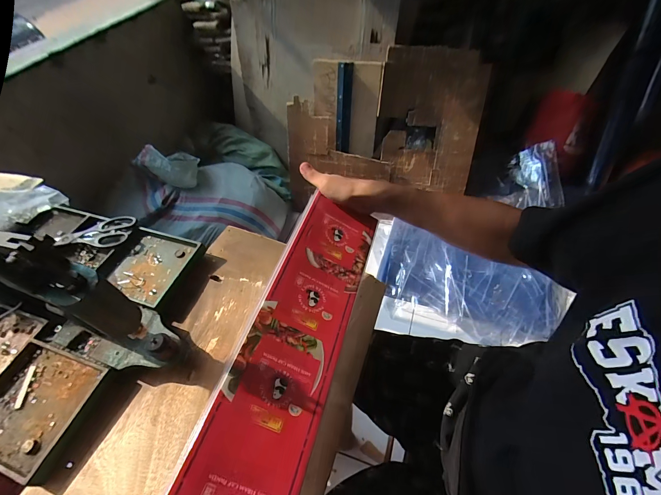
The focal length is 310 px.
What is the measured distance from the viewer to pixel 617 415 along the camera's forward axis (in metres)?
0.247

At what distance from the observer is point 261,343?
33.7 cm

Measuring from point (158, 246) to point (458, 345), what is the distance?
1.835ft

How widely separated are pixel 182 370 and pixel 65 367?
0.163 meters

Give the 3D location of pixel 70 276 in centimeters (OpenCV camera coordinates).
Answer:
(-23.0, 2.6, 27.6)

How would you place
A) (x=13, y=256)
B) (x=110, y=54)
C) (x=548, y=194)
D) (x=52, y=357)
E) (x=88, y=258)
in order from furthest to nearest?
(x=548, y=194), (x=110, y=54), (x=88, y=258), (x=52, y=357), (x=13, y=256)

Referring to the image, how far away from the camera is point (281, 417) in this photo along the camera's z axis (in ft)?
1.017

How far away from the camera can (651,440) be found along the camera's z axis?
0.212 metres

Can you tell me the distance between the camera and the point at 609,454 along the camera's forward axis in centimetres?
25.0

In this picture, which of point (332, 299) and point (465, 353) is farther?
point (465, 353)

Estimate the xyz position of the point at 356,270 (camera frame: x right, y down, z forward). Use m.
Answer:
(0.037, 0.032, 0.440)

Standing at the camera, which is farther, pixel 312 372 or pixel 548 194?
pixel 548 194

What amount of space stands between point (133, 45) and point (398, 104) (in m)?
1.147

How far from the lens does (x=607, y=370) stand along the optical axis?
0.258 meters

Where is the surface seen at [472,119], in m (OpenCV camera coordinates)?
(0.632, -0.571, 1.384)

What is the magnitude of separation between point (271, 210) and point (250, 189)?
0.139m

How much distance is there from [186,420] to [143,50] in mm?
1576

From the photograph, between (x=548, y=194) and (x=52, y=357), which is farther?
(x=548, y=194)

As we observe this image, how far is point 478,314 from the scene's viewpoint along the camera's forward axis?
1.187m

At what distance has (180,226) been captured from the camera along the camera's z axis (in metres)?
1.229

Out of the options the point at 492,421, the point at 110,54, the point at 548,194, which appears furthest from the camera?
the point at 548,194

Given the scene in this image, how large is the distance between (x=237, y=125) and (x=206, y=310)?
59.72 inches

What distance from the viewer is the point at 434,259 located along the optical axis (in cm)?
132.2
